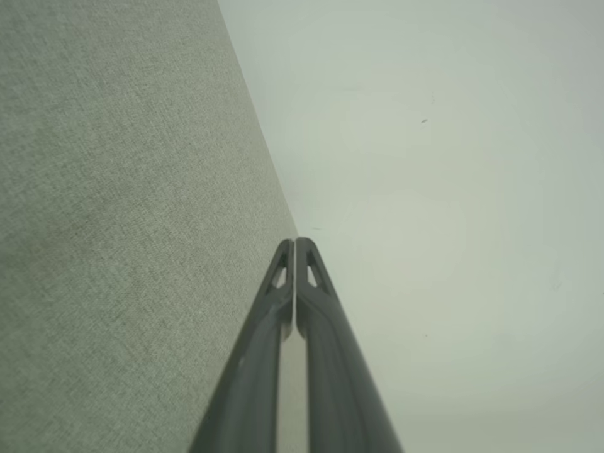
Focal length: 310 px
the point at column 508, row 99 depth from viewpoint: 54.4 centimetres.
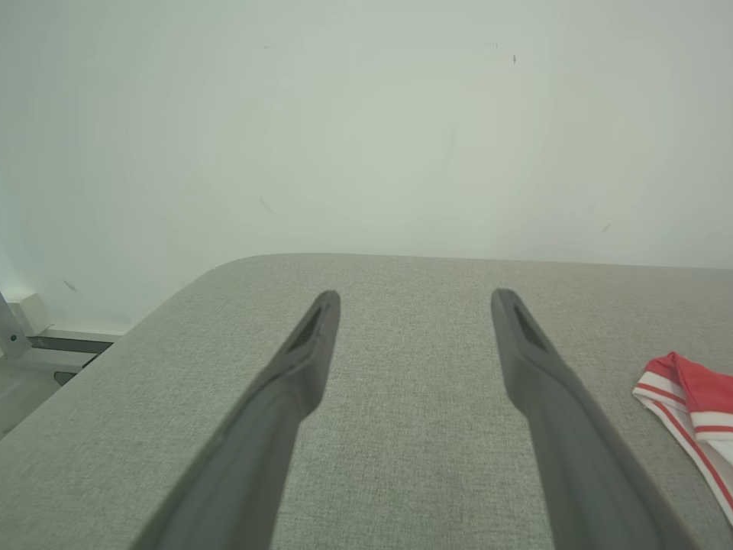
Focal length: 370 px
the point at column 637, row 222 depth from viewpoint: 56.1 centimetres.
